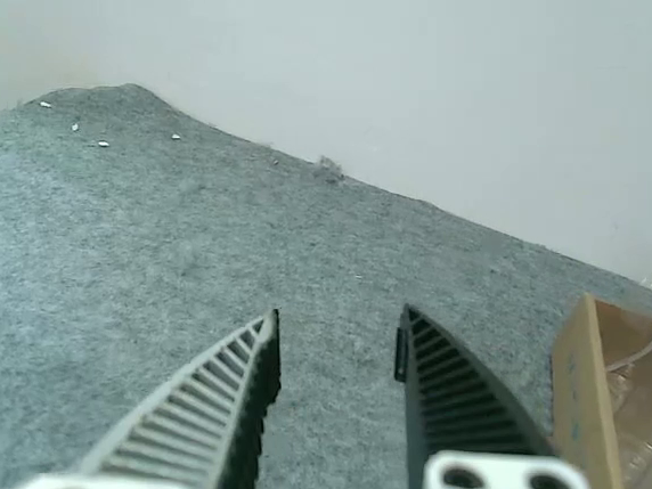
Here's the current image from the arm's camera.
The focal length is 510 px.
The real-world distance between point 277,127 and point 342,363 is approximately 33.0 centimeters.
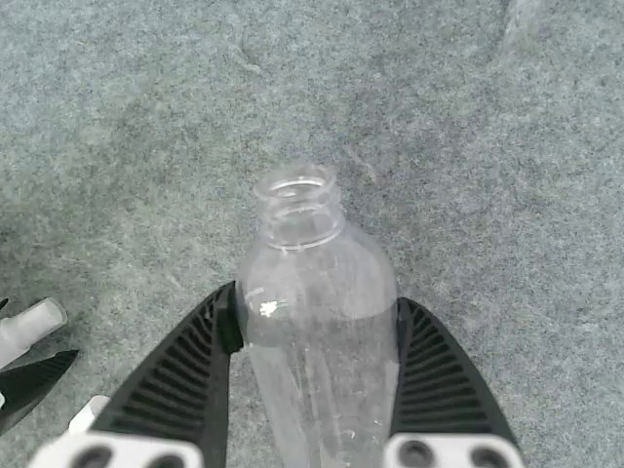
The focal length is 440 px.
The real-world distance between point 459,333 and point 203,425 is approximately 19.8 centimeters.
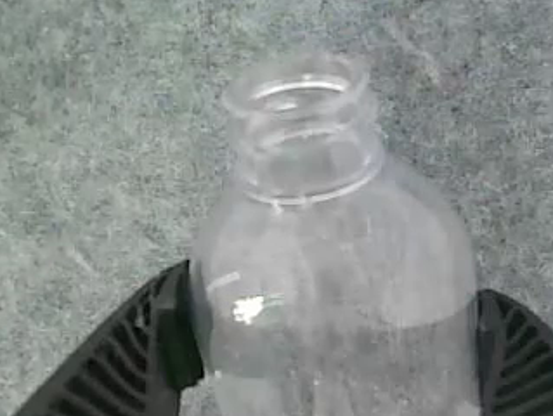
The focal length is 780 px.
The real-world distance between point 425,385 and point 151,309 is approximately 4.8 centimeters.
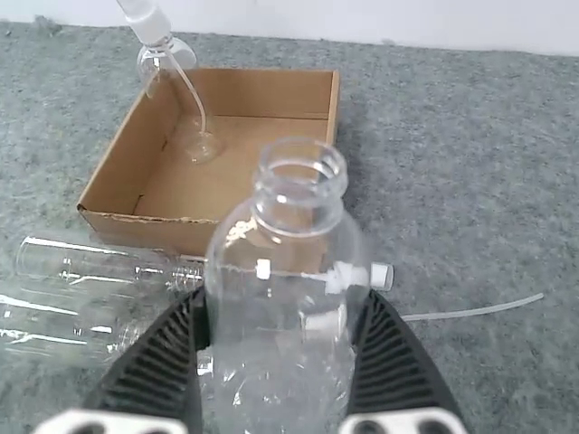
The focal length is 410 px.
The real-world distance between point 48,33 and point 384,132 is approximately 42.4 centimeters.
